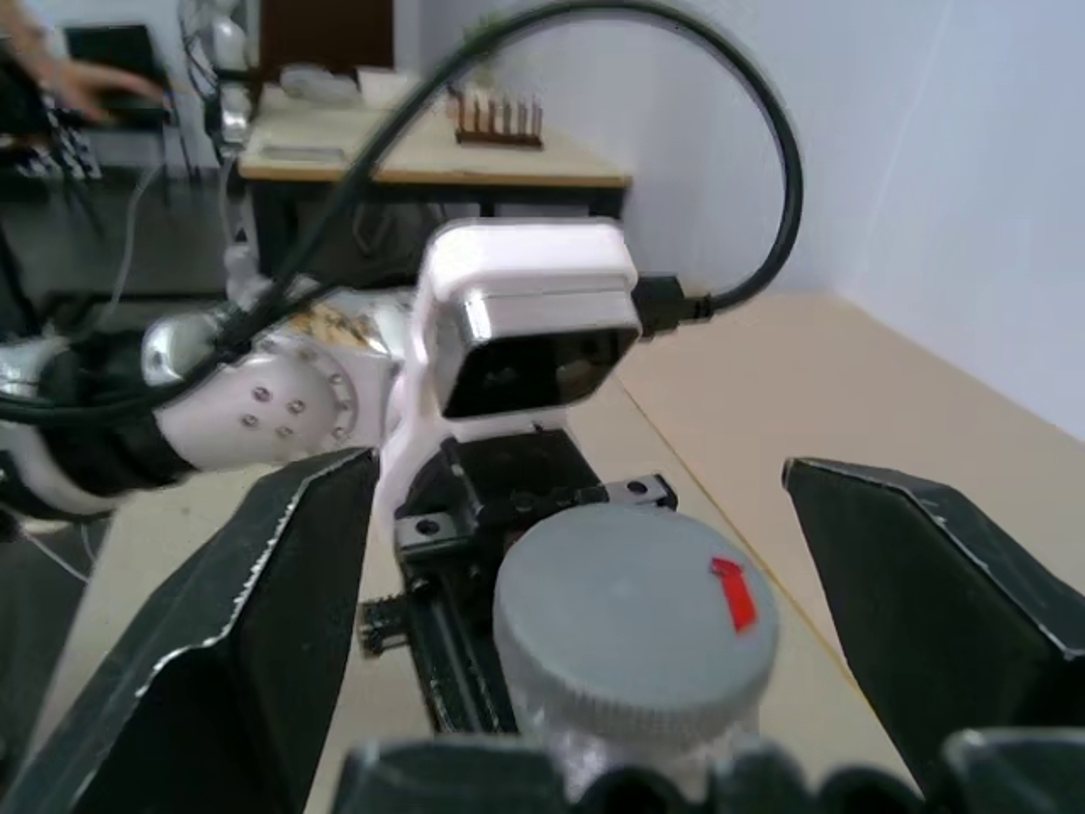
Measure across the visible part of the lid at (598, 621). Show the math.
True size ≈ 4.4 cm
Opposite edges: (494, 608), (777, 645)
Size in the image = √((777 − 494)² + (645 − 608)²) = 285 px
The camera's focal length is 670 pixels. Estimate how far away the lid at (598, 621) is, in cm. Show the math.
Depth = focal length × true size / size in the image = 670 × 4.4 / 285 = 10.3 cm
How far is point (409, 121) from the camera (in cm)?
16.0
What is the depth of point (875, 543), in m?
0.082
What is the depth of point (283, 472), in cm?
8.2
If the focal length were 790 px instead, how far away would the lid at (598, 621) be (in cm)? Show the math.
Depth = focal length × true size / size in the image = 790 × 4.4 / 285 = 12.2 cm
